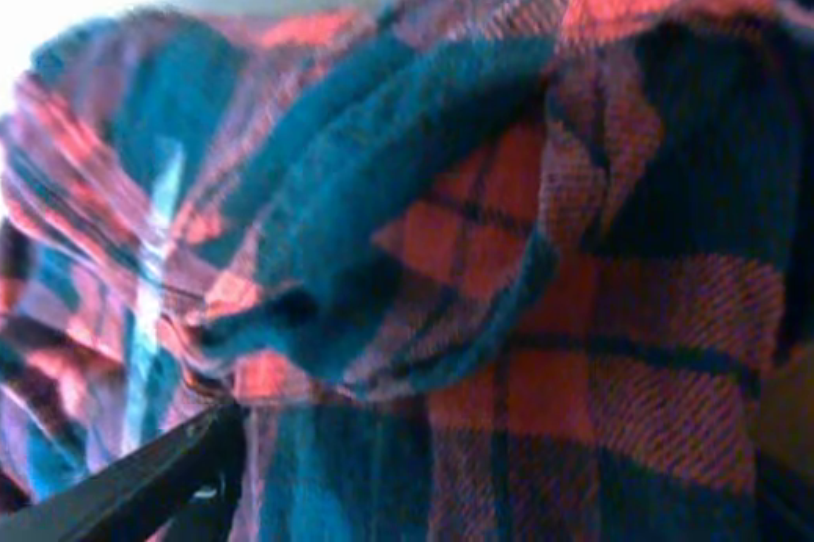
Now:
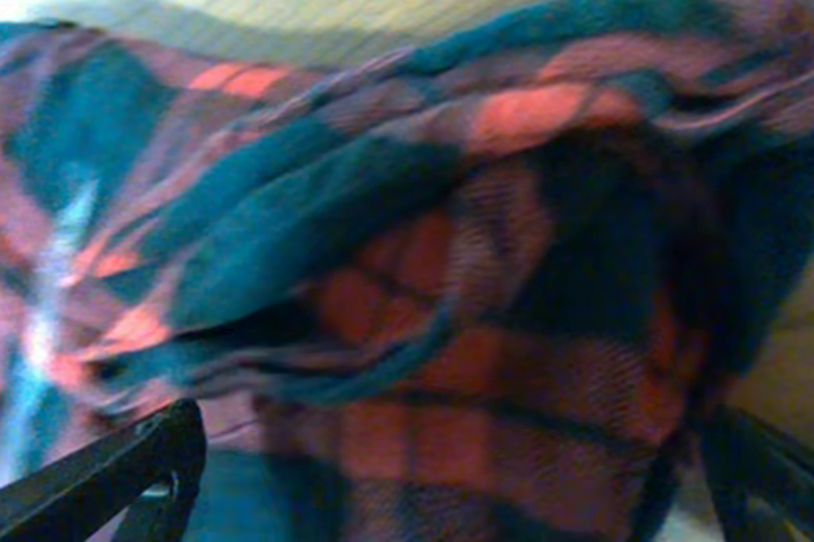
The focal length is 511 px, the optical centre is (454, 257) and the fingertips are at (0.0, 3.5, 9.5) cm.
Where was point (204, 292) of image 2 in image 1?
[289, 245]
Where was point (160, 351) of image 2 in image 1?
[255, 312]
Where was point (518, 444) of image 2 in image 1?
[623, 384]
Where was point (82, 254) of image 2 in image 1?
[176, 222]
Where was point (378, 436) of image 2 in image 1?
[468, 386]
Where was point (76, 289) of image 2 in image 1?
[173, 257]
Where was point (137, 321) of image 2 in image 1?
[229, 284]
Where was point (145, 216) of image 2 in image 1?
[226, 174]
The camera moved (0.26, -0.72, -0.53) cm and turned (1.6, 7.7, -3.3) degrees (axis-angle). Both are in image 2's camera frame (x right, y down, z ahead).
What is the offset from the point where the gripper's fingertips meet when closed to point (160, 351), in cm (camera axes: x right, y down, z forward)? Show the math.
In image 1: (255, 312)
Lens distortion: small
With the camera's turn undone = (255, 312) rotated by (-1.6, -7.7, 3.3) degrees = (167, 316)
Shift in y = 316 − 351 = -35 px
Pixels from centre = 316 − 257 = 59 px
Depth = (focal length × move down − pixels from centre × move ahead) ÷ shift = (511 × (-0.72) − 59 × (-0.53)) ÷ (-35) = (-367.92 − (-31.27)) ÷ (-35) = -336.65 ÷ (-35) = 9.6 cm
Right of the camera = (x − centre x) × depth ÷ focal length = (160 − 454) × 9.6 ÷ 511 = -5.5 cm
Down from the camera = (y − centre y) × depth ÷ focal length = (351 − 257) × 9.6 ÷ 511 = 1.8 cm
Offset = (right, down, depth) − fingertips = (-5.5, 1.8, 9.6) − (0.0, 3.5, 9.5) = (-5.5, -1.7, 0.1) cm
Is that point where the fingertips would close? no
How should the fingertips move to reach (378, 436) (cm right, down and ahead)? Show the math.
In image 1: (468, 386)
Lens distortion: small
With the camera's turn undone = (468, 386) rotated by (-1.6, -7.7, 3.3) degrees = (391, 401)
Shift in y = 401 − 436 = -35 px
Pixels from centre = 401 − 257 = 144 px
Depth = (focal length × move down − pixels from centre × move ahead) ÷ shift = (511 × (-0.72) − 144 × (-0.53)) ÷ (-35) = (-367.92 − (-76.32)) ÷ (-35) = -291.6 ÷ (-35) = 8.3 cm
Right of the camera = (x − centre x) × depth ÷ focal length = (378 − 454) × 8.3 ÷ 511 = -1.2 cm
Down from the camera = (y − centre y) × depth ÷ focal length = (436 − 257) × 8.3 ÷ 511 = 2.9 cm
Offset = (right, down, depth) − fingertips = (-1.2, 2.9, 8.3) − (0.0, 3.5, 9.5) = (-1.2, -0.6, -1.2) cm
Is that point where the fingertips would close? yes
